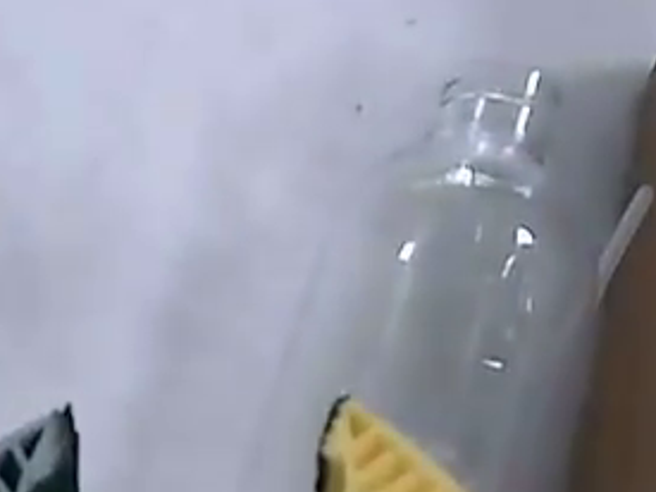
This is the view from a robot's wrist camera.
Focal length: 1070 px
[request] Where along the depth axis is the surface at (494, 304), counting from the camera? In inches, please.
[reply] Approx. 7.5 in.
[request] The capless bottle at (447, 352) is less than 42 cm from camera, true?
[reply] Yes.
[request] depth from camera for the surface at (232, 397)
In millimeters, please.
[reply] Approx. 176 mm.
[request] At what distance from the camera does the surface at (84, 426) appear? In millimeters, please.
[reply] Approx. 168 mm.
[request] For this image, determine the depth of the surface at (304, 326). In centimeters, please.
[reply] Approx. 18.1 cm.
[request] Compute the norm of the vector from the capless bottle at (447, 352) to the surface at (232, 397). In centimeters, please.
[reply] Approx. 3.7 cm.
